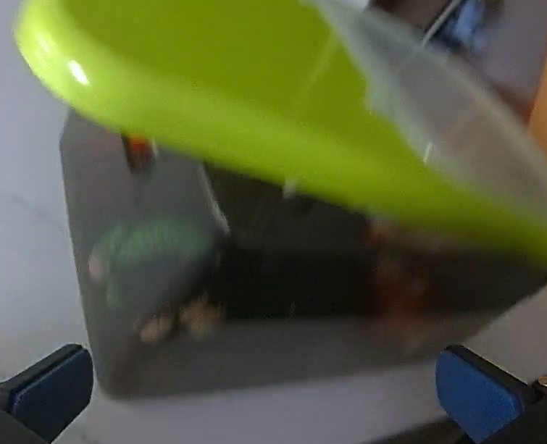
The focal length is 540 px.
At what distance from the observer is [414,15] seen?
231.7 centimetres

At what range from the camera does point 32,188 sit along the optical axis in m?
0.330

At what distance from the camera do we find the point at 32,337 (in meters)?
0.270

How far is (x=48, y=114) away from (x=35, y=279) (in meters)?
0.145

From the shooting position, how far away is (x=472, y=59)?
2.725 metres

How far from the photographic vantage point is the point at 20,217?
0.311 metres

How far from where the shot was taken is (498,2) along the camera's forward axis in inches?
94.71

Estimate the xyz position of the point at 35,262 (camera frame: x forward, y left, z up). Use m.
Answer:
(0.299, 0.140, -0.024)

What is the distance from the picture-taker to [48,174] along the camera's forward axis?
34.4cm

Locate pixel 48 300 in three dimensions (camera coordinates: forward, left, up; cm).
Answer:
(28.9, 12.8, -4.5)

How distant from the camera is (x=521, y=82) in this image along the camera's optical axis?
300.7cm
